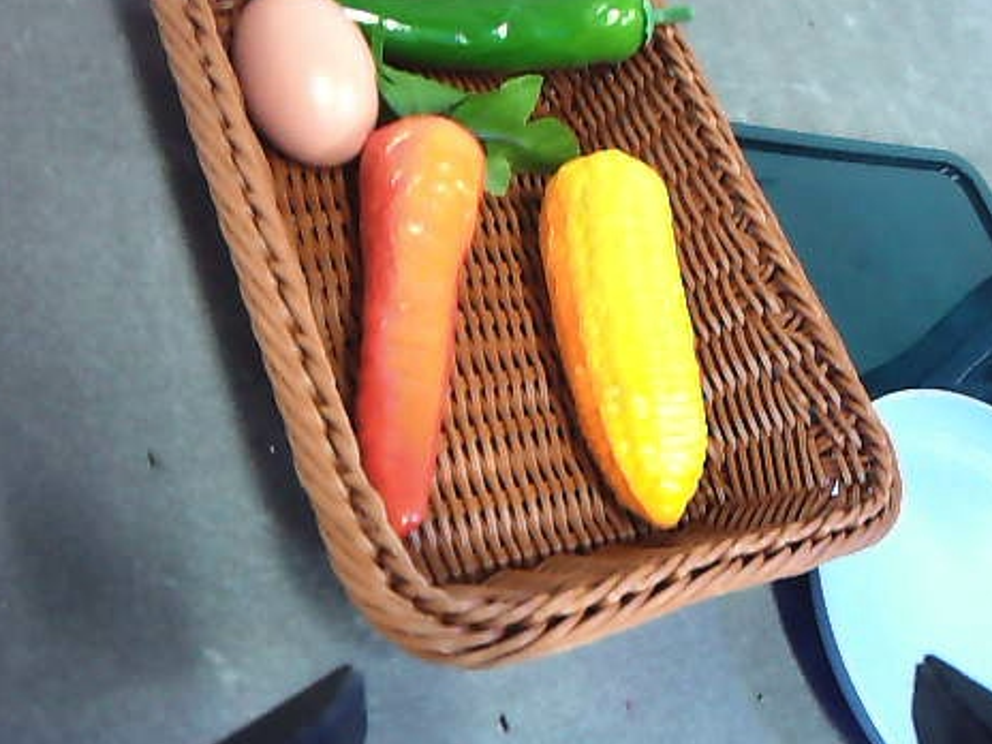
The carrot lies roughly 22.9 cm from the fingertips.
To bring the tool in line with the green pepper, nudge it left.
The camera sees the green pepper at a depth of 36.9 cm.
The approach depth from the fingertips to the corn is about 20.3 cm.
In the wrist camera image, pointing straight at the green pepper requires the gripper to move up.
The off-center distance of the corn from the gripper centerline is 0.7 cm left.
